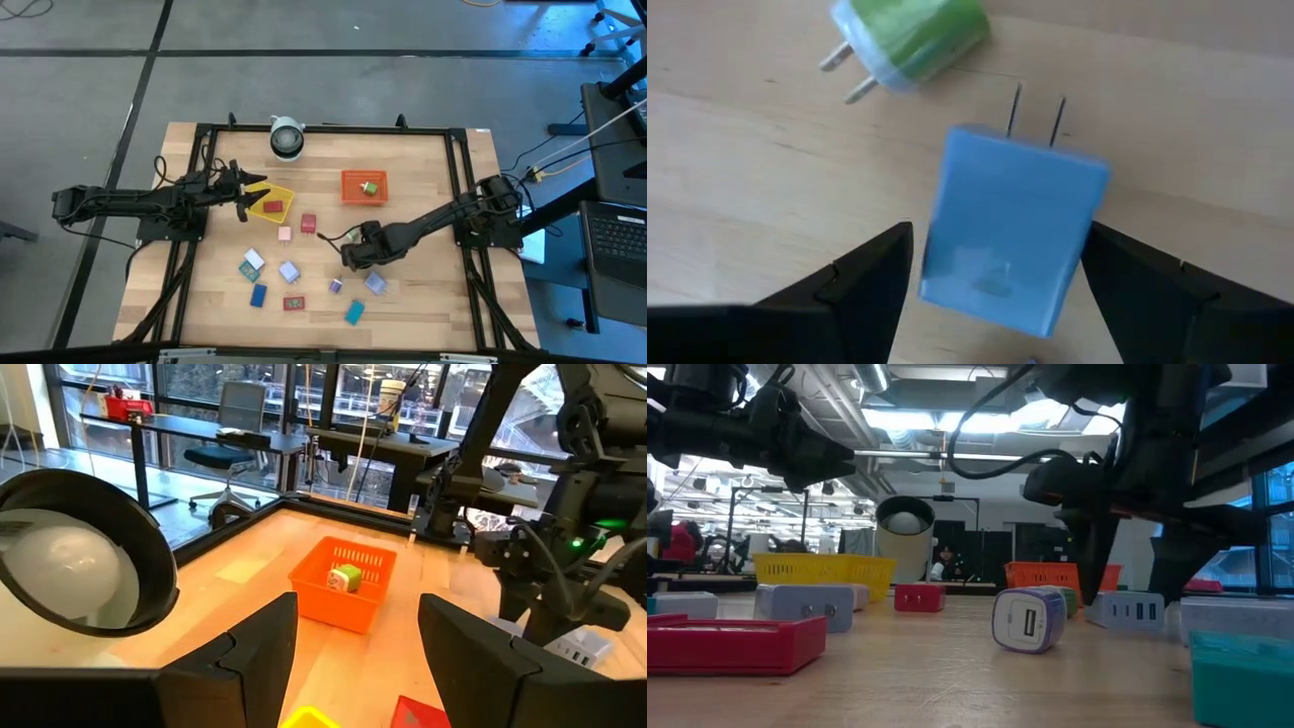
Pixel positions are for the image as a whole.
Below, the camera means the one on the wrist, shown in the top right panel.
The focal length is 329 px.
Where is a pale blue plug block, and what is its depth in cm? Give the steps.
Position in the image: (1016, 187)
Edges: (983, 319), (1031, 145)
Span in the image = √((1031 − 983)² + (319 − 145)²) = 180 px
Actual span ≈ 5.1 cm
Depth = focal length × actual span ÷ span in the image = 329 × 5.1 ÷ 180 = 9.3 cm
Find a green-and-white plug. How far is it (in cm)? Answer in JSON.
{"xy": [914, 36], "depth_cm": 8.6}
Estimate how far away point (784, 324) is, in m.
0.045
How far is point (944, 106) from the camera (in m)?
0.114
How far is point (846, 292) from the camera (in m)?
0.062
